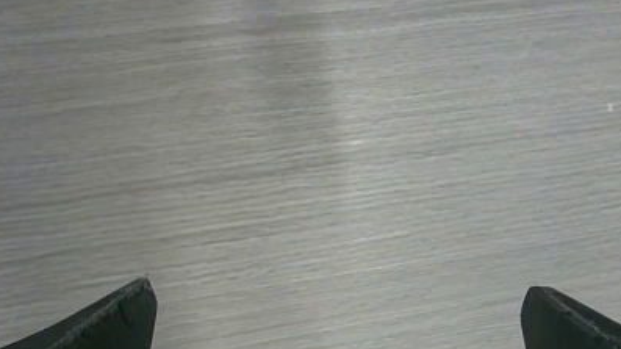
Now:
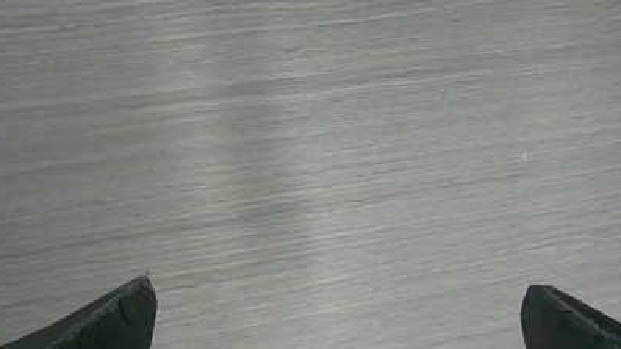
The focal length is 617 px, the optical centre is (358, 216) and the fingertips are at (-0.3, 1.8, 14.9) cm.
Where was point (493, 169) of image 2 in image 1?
[573, 121]
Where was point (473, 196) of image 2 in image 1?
[547, 150]
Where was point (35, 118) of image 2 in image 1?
[65, 52]
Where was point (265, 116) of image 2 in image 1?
[322, 55]
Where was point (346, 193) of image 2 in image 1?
[408, 143]
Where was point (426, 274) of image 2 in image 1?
[487, 232]
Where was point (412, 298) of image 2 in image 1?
[470, 256]
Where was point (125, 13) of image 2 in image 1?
out of view
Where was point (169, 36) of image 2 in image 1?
out of view
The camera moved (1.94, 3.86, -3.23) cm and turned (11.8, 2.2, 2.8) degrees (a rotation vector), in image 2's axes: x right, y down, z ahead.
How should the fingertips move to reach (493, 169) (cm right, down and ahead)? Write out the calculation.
Match in image 1: (573, 121)
Lens distortion: small
Without the rotation = (573, 121) rotated by (-11.8, -2.2, -2.8) degrees = (543, 240)
Disparity in y = 240 − 169 = 71 px
Pixels from centre = 240 − 216 = 24 px
Depth = (focal length × move down − pixels from centre × move ahead) ÷ disparity = (617 × 3.86 − 24 × (-3.23)) ÷ 71 = (2381.62 − (-77.52)) ÷ 71 = 2459.14 ÷ 71 = 34.6 cm
Right of the camera = (x − centre x) × depth ÷ focal length = (493 − 358) × 34.6 ÷ 617 = 7.6 cm
Down from the camera = (y − centre y) × depth ÷ focal length = (169 − 216) × 34.6 ÷ 617 = -2.6 cm
Offset = (right, down, depth) − fingertips = (7.6, -2.6, 34.6) − (-0.3, 1.8, 14.9) = (7.9, -4.4, 19.7) cm
Is that point where the fingertips would close? no
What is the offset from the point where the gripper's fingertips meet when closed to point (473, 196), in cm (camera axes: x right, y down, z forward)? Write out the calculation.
Match in image 1: (547, 150)
Lens distortion: small
Without the rotation = (547, 150) rotated by (-11.8, -2.2, -2.8) degrees = (521, 269)
Disparity in y = 269 − 196 = 73 px
Pixels from centre = 269 − 216 = 53 px
Depth = (focal length × move down − pixels from centre × move ahead) ÷ disparity = (617 × 3.86 − 53 × (-3.23)) ÷ 73 = (2381.62 − (-171.19)) ÷ 73 = 2552.81 ÷ 73 = 35.0 cm
Right of the camera = (x − centre x) × depth ÷ focal length = (473 − 358) × 35.0 ÷ 617 = 6.5 cm
Down from the camera = (y − centre y) × depth ÷ focal length = (196 − 216) × 35.0 ÷ 617 = -1.1 cm
Offset = (right, down, depth) − fingertips = (6.5, -1.1, 35.0) − (-0.3, 1.8, 14.9) = (6.8, -2.9, 20.1) cm
Is that point where the fingertips would close? no
